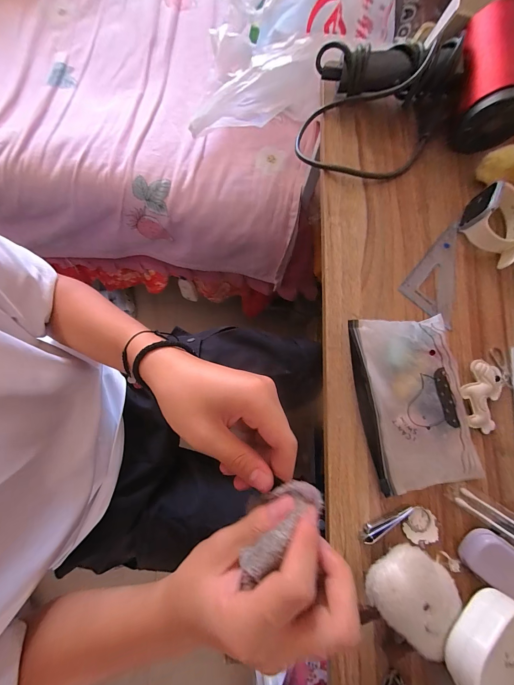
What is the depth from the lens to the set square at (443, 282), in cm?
32.3
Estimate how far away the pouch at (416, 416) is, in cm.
28.0
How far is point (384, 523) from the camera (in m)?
0.260
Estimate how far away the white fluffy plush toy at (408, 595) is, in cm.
24.1
